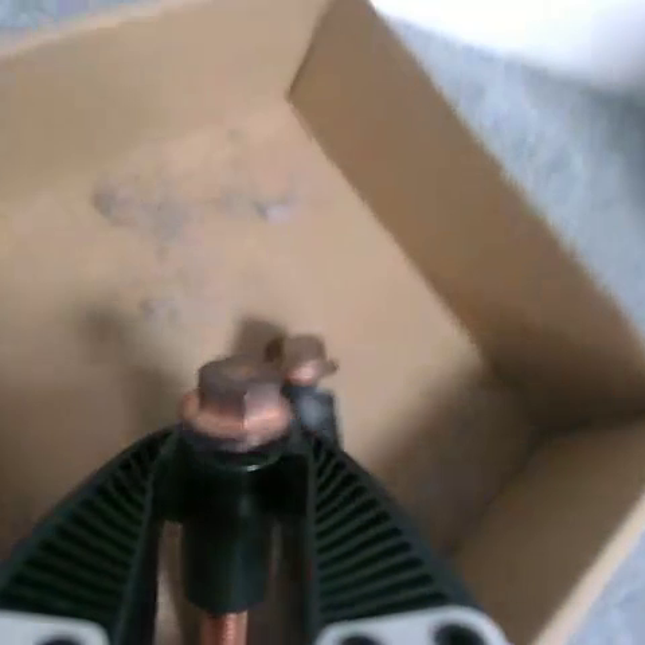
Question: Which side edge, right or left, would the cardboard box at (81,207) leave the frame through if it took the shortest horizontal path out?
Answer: Left.

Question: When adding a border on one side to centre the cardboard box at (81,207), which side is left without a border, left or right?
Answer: Right.

